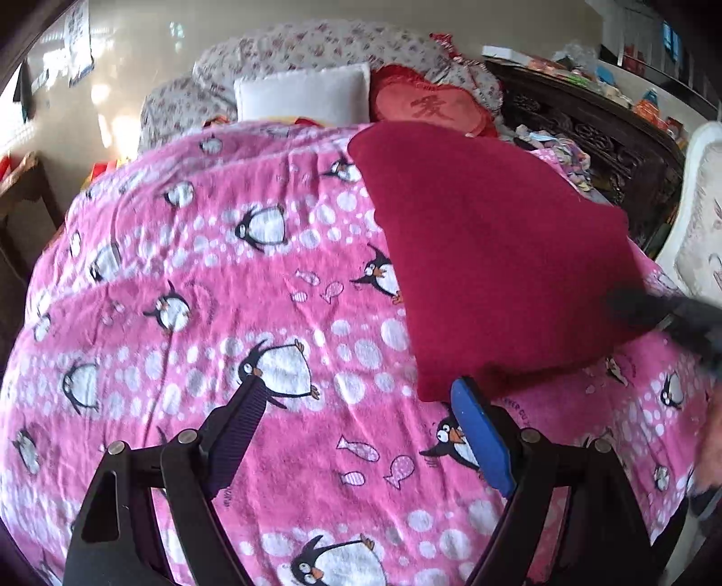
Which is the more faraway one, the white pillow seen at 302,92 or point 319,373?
the white pillow seen at 302,92
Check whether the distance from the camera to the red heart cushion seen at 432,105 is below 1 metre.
yes
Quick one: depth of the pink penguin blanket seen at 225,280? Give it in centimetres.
22 centimetres
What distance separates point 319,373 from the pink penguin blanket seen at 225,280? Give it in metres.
0.12 metres
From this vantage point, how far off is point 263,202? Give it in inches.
10 inches
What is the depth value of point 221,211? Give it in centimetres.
24 centimetres
